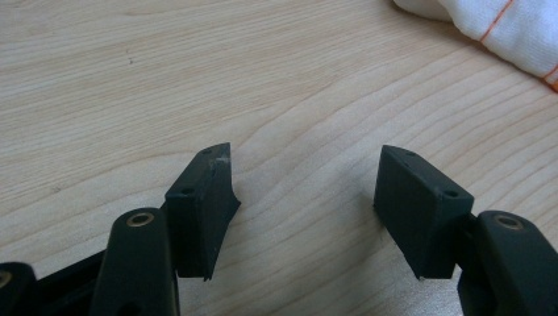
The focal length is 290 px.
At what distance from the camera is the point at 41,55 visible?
5.74 inches

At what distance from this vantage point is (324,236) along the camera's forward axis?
103mm

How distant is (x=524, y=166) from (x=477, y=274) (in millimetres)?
83

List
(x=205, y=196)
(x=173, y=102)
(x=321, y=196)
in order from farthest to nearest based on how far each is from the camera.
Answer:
(x=173, y=102)
(x=321, y=196)
(x=205, y=196)

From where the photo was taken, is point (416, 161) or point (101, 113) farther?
point (101, 113)

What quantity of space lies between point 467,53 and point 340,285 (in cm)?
13.5

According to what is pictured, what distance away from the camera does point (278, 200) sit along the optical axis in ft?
0.36

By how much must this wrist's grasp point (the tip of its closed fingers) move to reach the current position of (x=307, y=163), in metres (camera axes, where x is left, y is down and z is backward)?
(-0.002, -0.005, -0.003)

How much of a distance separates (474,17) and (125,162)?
175 mm

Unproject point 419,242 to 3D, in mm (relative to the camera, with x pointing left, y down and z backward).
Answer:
(-35, 21, -71)

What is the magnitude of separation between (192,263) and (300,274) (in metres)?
0.04

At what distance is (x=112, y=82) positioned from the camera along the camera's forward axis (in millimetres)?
137

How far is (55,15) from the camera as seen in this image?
0.531ft

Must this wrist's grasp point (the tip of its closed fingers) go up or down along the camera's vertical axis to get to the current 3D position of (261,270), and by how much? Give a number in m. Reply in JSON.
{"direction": "down", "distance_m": 0.031}

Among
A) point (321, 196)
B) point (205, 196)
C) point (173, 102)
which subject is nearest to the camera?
point (205, 196)

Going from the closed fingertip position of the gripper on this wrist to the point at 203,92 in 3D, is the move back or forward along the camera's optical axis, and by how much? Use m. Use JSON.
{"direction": "forward", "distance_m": 0.021}

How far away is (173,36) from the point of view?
0.502 ft

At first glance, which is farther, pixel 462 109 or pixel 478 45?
pixel 478 45

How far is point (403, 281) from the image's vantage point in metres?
0.10

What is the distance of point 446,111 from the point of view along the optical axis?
0.425ft

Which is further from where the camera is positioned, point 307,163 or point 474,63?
point 474,63

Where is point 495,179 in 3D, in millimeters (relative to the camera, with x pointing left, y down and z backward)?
(-86, 9, -113)

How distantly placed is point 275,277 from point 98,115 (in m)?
0.10

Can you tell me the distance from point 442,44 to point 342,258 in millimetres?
126

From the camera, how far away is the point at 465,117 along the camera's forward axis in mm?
128

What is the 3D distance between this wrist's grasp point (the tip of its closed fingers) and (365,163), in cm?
2.6

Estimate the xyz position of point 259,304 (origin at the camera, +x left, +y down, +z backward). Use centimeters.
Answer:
(0.6, 4.7, -9.2)
